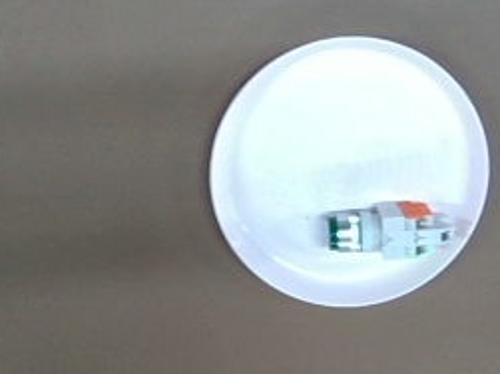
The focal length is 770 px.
* **the plate located at (x=351, y=124) breadth:** 18.5 cm
* **the plate located at (x=351, y=124) depth value:** 51.1 cm
